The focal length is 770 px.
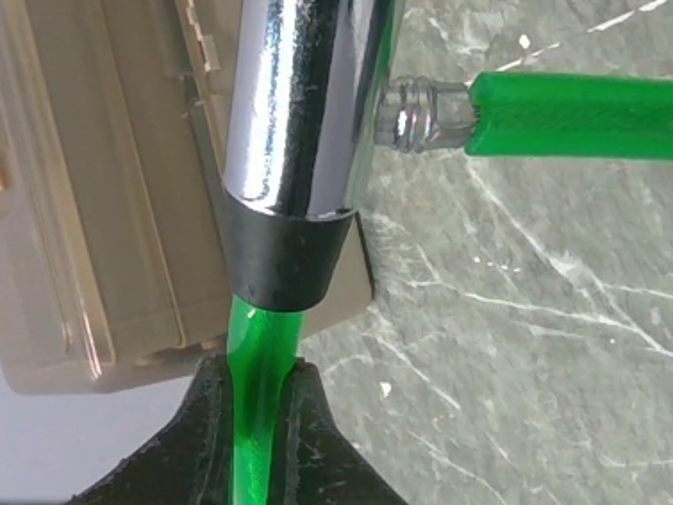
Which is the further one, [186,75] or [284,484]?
[186,75]

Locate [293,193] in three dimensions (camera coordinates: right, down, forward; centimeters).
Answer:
(-0.7, -0.9, 11.7)

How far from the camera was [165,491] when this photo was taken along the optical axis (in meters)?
0.081

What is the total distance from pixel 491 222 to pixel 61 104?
0.840 feet

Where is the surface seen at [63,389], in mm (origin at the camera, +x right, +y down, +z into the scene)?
(-166, 84, 457)

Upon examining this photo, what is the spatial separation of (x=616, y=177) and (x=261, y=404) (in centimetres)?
32.2

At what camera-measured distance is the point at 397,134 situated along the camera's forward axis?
0.120 meters

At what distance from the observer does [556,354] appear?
43.8 centimetres

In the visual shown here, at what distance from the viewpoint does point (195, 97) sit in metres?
0.467

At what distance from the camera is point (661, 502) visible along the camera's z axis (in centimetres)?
40.4

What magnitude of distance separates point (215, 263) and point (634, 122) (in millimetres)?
366

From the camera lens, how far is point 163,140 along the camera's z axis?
46.3 centimetres

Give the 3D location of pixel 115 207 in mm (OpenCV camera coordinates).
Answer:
(-128, -25, 441)

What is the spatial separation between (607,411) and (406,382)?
0.509 ft

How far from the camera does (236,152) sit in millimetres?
120

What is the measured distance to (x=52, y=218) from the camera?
1.418 feet

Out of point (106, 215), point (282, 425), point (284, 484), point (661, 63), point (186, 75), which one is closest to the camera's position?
point (284, 484)

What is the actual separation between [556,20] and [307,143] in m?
0.327

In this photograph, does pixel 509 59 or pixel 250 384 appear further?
pixel 509 59

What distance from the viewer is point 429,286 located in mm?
506

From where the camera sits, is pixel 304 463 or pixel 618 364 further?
pixel 618 364

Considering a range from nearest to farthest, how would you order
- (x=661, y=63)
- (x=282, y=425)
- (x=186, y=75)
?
1. (x=282, y=425)
2. (x=661, y=63)
3. (x=186, y=75)

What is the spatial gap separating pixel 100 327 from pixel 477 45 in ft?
0.864
